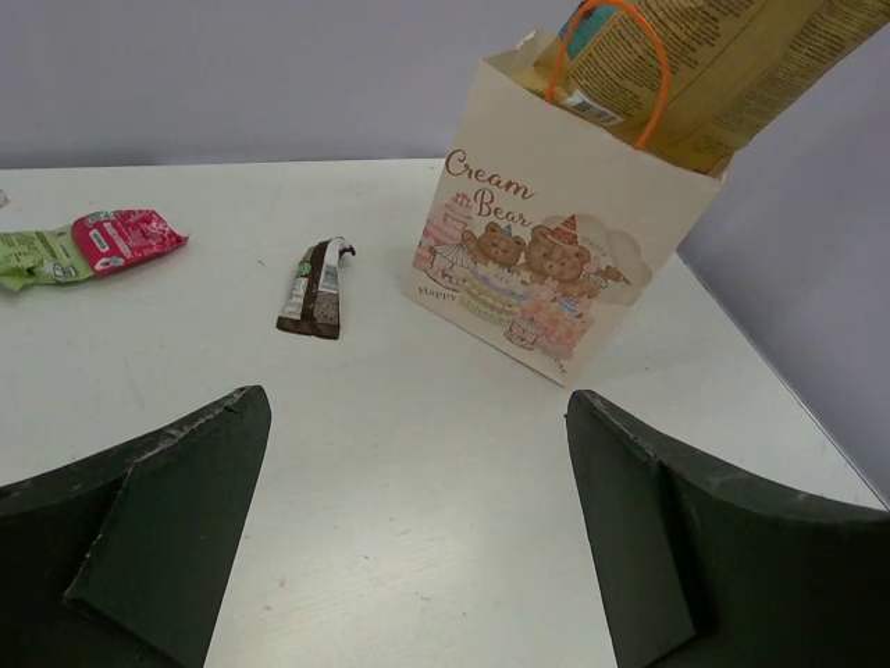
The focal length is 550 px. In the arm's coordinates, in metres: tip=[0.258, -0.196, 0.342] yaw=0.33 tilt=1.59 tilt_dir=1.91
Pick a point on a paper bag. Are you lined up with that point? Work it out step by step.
Paper bag: pixel (554, 221)
Where the gripper would land if lowered straight down: (296, 646)
Offset right in the picture ≈ 0.149 m
Offset up in the picture ≈ 0.295 m
Picture right, in the arm's axes = (cos(yaw), sin(yaw)) = (cos(0.33), sin(0.33)) = (0.946, 0.324)
Picture up, in the arm's axes = (-sin(yaw), cos(yaw)) = (-0.324, 0.946)
Move = offset right · picture right + offset up · picture up = 0.149 · (0.946, 0.324) + 0.295 · (-0.324, 0.946) = (0.045, 0.327) m
Target = tip + move = (0.258, -0.196) + (0.045, 0.327) = (0.303, 0.131) m
Distance to move = √(0.045² + 0.327²) = 0.330 m
Lined up (within 0.02 m)? 0.330 ≥ 0.02, so no
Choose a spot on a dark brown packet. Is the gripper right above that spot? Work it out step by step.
Dark brown packet: pixel (310, 313)
Where the gripper would land if lowered straight down: (296, 646)
Offset right in the picture ≈ -0.037 m, ignoring height (the point only appears right of the landing spot because of the viewpoint)
Offset up in the picture ≈ 0.291 m
Picture right, in the arm's axes = (cos(yaw), sin(yaw)) = (cos(0.33), sin(0.33)) = (0.946, 0.324)
Picture up, in the arm's axes = (-sin(yaw), cos(yaw)) = (-0.324, 0.946)
Move = offset right · picture right + offset up · picture up = -0.037 · (0.946, 0.324) + 0.291 · (-0.324, 0.946) = (-0.129, 0.263) m
Target = tip + move = (0.258, -0.196) + (-0.129, 0.263) = (0.129, 0.067) m
Distance to move = √((-0.129)² + 0.263²) = 0.293 m
Lined up (within 0.02 m)? 0.293 ≥ 0.02, so no
